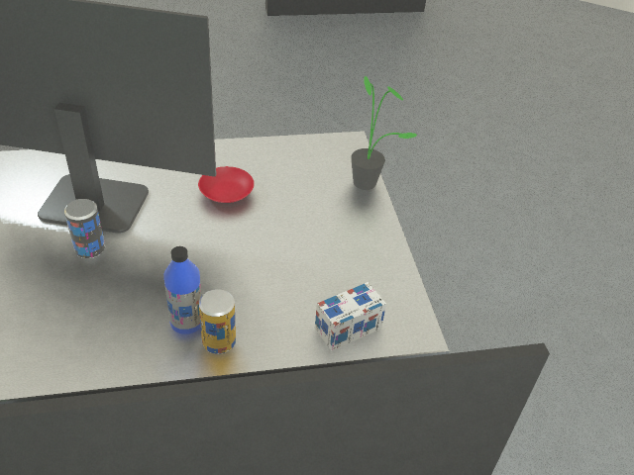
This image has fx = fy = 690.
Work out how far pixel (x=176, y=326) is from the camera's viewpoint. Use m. ~1.37 m
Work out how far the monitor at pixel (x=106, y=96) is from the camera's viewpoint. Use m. ~1.42 m
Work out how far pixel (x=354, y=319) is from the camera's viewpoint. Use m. ~1.34 m
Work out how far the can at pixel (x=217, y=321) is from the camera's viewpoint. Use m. ~1.27 m
